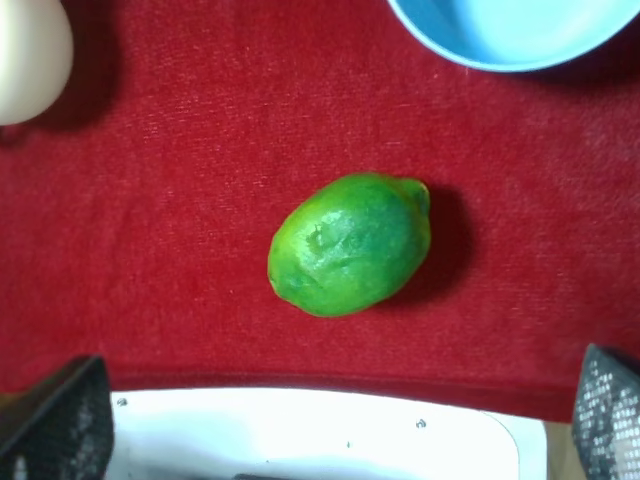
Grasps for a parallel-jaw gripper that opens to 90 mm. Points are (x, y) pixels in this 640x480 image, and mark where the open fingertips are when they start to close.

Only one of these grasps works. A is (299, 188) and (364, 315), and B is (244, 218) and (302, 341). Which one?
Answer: A

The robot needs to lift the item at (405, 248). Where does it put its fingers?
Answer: [[315, 165], [389, 315]]

